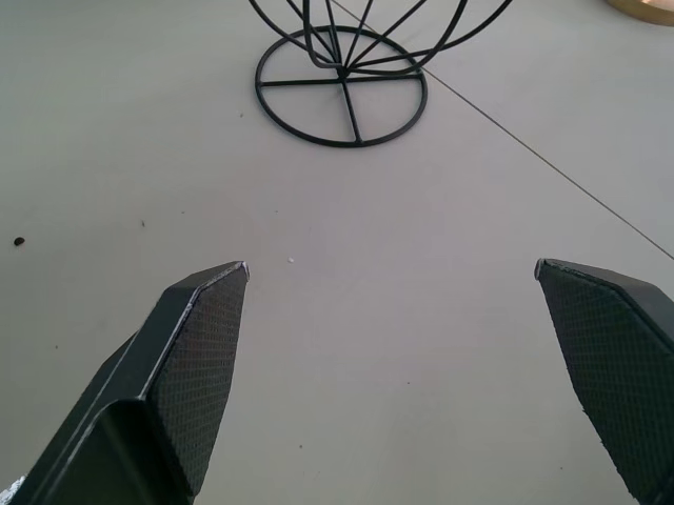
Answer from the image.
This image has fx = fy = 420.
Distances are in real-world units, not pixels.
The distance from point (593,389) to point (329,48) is 295mm.
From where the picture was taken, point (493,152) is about 284mm away.
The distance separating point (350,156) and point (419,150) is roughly 48mm.
